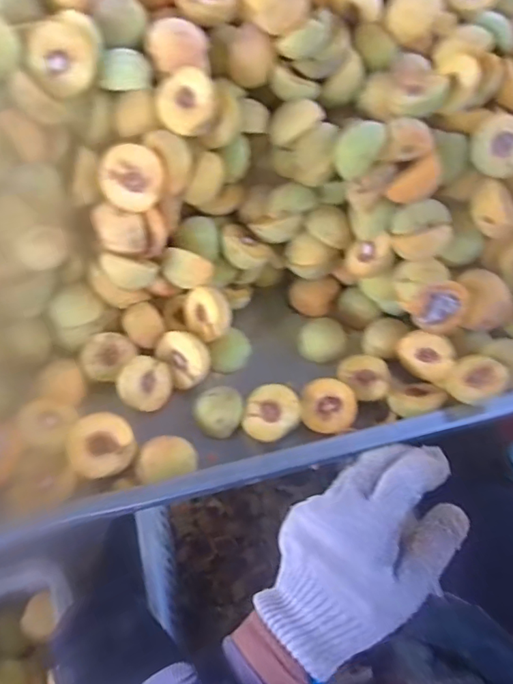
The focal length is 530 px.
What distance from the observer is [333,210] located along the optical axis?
677 mm

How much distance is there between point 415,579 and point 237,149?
1.673 feet

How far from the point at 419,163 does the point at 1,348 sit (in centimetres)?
53.9

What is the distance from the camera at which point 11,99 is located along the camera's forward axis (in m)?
0.556

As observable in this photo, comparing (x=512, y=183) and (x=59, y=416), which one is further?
(x=512, y=183)

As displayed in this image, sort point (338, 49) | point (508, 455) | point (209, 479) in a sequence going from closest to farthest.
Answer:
point (209, 479)
point (338, 49)
point (508, 455)

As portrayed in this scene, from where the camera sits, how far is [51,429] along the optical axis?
0.575 meters

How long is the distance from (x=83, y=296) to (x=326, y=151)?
333 millimetres

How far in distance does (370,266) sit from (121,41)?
1.272ft

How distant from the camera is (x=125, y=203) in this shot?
1.941 feet

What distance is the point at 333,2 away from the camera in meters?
0.667

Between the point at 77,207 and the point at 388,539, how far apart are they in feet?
1.554

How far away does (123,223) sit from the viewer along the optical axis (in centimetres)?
60.1

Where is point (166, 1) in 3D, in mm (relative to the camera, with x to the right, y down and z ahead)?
(-106, -404, 633)

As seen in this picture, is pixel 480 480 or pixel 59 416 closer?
pixel 59 416

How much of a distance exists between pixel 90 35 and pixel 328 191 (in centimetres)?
31.5

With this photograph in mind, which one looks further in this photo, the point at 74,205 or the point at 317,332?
the point at 317,332

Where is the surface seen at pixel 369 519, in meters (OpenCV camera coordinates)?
(0.067, 0.105, 0.309)

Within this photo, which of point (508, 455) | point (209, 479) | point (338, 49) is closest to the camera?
point (209, 479)

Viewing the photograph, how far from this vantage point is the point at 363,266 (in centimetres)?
65.5

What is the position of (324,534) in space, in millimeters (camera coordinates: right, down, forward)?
(42, 118, 320)

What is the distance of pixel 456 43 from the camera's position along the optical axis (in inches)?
23.97

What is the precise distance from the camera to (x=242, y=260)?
666 millimetres
